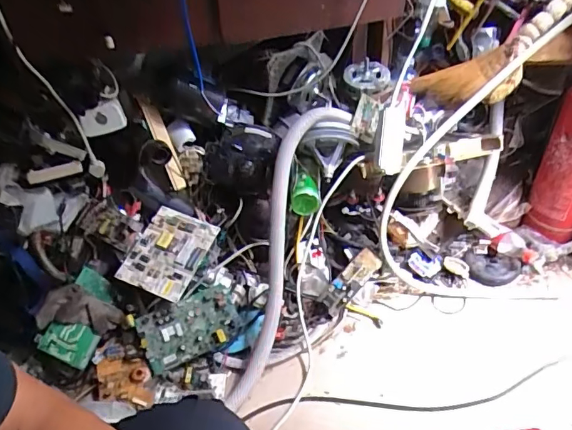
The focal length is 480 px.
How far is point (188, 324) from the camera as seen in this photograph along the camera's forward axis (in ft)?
3.445

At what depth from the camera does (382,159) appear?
3.439 feet

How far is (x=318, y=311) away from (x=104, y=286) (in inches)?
19.17

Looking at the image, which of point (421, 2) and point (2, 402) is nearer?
point (2, 402)

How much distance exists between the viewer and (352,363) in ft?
3.520

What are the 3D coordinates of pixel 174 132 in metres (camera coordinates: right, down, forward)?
(-0.263, -0.194, 1.141)

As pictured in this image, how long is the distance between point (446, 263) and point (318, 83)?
56.1 centimetres

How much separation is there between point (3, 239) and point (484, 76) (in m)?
1.091

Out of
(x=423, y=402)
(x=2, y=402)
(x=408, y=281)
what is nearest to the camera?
(x=2, y=402)

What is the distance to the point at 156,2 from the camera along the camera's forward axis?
2.947 feet

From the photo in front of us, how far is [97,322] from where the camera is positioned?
1.033 metres

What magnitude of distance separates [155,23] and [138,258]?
48.0 centimetres

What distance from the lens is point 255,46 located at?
1.071m

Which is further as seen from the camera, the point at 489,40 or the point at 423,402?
the point at 489,40

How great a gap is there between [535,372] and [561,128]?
1.819ft

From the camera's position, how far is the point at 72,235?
1064 mm

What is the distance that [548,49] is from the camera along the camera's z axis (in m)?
1.070

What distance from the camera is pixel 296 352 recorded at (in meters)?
1.075

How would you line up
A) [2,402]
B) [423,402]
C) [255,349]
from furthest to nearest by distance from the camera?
[255,349]
[423,402]
[2,402]

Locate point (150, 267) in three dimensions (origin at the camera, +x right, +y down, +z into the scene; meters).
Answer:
(-0.290, 0.112, 1.033)

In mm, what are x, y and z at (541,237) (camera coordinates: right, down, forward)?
(660, 59, 1249)

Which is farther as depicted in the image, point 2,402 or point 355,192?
point 355,192

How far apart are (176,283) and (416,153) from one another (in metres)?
0.607
